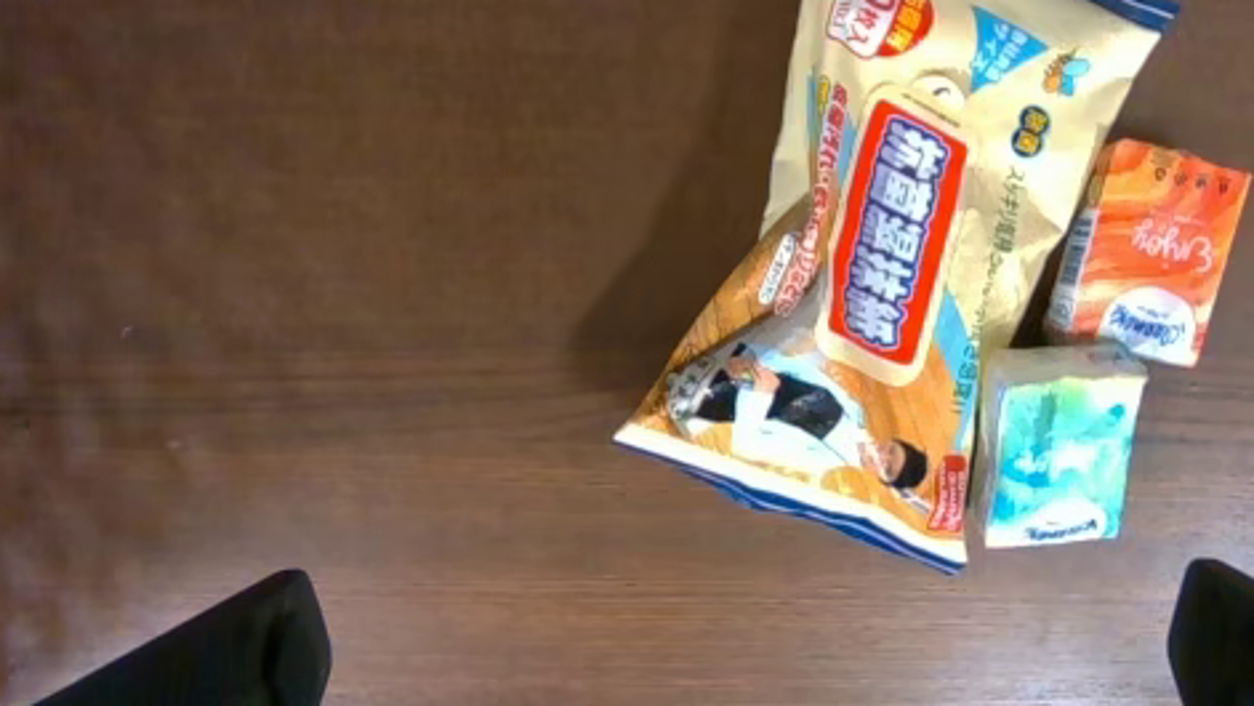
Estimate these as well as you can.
Supposing the image were spun a quarter turn twice, would the snack packet at (x=975, y=43) lie to the left or right of the small packet at (x=1164, y=201)? Format: JSON
Answer:
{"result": "right"}
To tow the small packet at (x=1164, y=201) over to the snack packet at (x=975, y=43), which way should the robot drag it, left or right? Format: JSON
Answer:
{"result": "left"}
